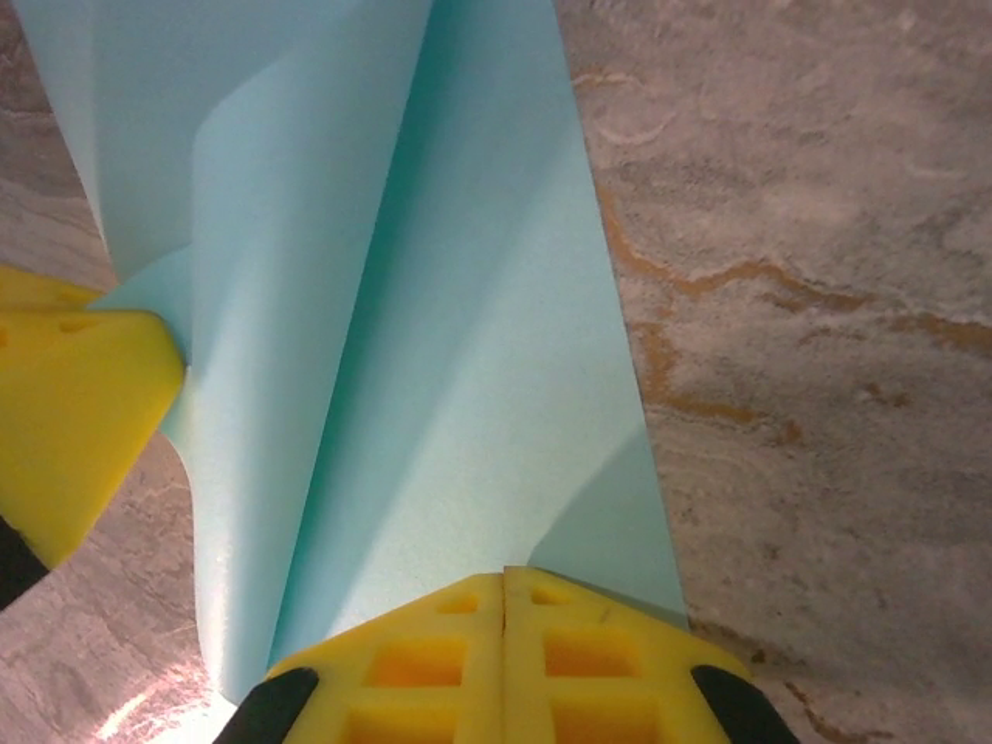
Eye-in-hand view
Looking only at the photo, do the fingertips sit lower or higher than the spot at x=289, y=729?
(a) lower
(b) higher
b
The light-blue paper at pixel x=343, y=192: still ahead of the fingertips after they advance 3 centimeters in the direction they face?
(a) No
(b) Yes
a
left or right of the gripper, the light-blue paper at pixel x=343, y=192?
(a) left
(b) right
a
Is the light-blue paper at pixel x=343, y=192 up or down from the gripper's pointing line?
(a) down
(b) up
b
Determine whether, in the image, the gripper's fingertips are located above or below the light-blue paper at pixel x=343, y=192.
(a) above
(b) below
b
